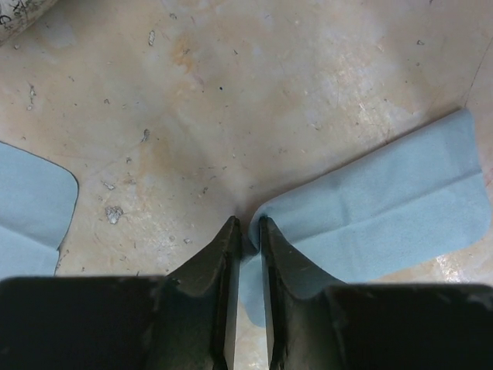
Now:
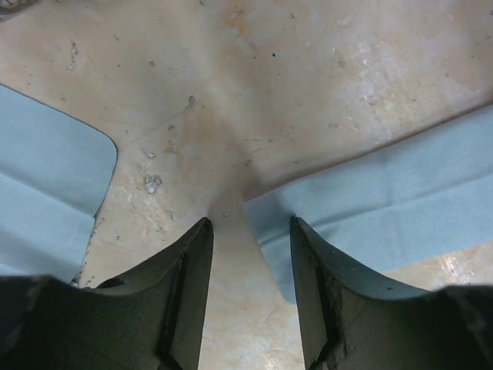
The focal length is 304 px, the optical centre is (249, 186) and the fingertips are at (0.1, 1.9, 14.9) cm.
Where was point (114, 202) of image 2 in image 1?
[77, 234]
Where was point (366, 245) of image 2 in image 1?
[326, 264]
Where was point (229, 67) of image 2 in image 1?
[180, 102]
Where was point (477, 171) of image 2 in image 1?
[425, 188]
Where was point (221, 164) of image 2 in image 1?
[178, 192]
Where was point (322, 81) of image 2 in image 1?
[268, 110]
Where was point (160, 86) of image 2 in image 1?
[116, 121]
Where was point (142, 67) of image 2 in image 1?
[97, 105]
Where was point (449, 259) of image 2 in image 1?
[409, 273]
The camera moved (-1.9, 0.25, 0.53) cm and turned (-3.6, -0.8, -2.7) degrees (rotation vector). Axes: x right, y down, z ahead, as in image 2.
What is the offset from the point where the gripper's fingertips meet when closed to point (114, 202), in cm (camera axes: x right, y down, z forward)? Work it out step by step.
Match in image 1: (77, 234)
Lens distortion: small
Without the rotation = (77, 234) rotated by (3.6, 0.8, 2.7) degrees = (82, 206)
Shift in x = 82 − 114 = -32 px
Pixels from centre = 82 − 249 = -167 px
Depth = (focal length × move right − pixels from centre × move ahead) ÷ shift = (304 × (-1.9) − (-167) × 0.53) ÷ (-32) = (-577.6 − (-88.51)) ÷ (-32) = -489.09 ÷ (-32) = 15.3 cm
Right of the camera = (x − centre x) × depth ÷ focal length = (114 − 249) × 15.3 ÷ 304 = -6.8 cm
Down from the camera = (y − centre y) × depth ÷ focal length = (202 − 186) × 15.3 ÷ 304 = 0.8 cm
From the fingertips = (right, down, depth) − fingertips = (-6.8, 0.8, 15.3) − (0.1, 1.9, 14.9) = (-6.9, -1.1, 0.4) cm
Is that point where the fingertips would close? no
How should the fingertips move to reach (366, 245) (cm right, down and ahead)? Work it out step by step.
Match in image 1: (326, 264)
Lens distortion: small
Without the rotation = (326, 264) rotated by (3.6, 0.8, 2.7) degrees = (326, 248)
Shift in x = 326 − 366 = -40 px
Pixels from centre = 326 − 249 = 77 px
Depth = (focal length × move right − pixels from centre × move ahead) ÷ shift = (304 × (-1.9) − 77 × 0.53) ÷ (-40) = (-577.6 − 40.81) ÷ (-40) = -618.41 ÷ (-40) = 15.5 cm
Right of the camera = (x − centre x) × depth ÷ focal length = (366 − 249) × 15.5 ÷ 304 = 6.0 cm
Down from the camera = (y − centre y) × depth ÷ focal length = (245 − 186) × 15.5 ÷ 304 = 3.0 cm
From the fingertips = (right, down, depth) − fingertips = (6.0, 3.0, 15.5) − (0.1, 1.9, 14.9) = (5.9, 1.1, 0.6) cm
Is that point where the fingertips would close? no
